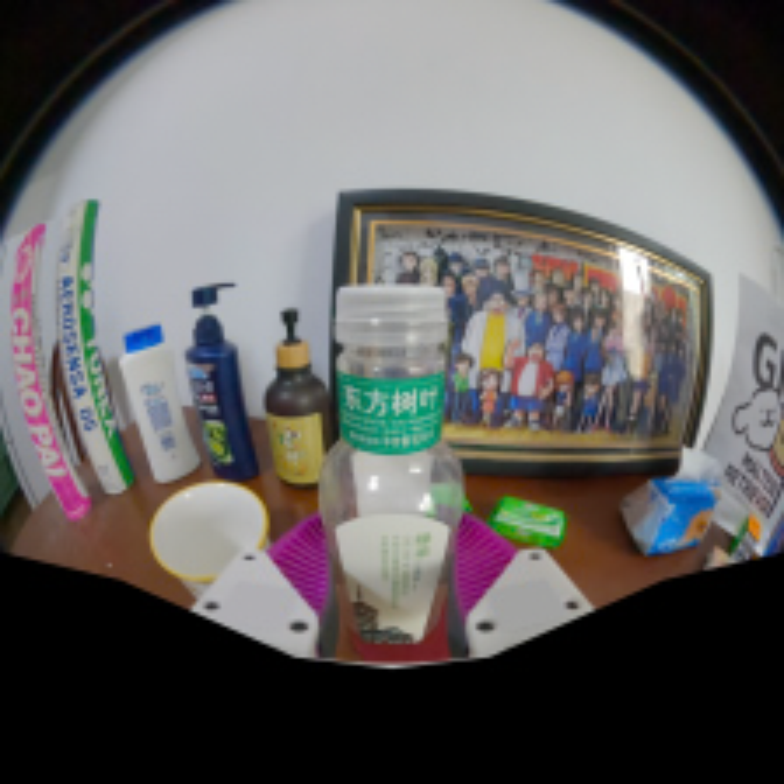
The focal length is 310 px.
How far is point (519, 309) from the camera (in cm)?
32.8
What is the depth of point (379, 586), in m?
0.100
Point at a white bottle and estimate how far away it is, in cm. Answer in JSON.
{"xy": [159, 404], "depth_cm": 28.4}
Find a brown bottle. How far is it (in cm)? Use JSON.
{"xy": [299, 414], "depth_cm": 29.5}
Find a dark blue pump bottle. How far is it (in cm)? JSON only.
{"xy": [218, 386], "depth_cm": 28.6}
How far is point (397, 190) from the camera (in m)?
0.293
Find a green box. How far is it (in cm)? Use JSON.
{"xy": [526, 519], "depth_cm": 26.9}
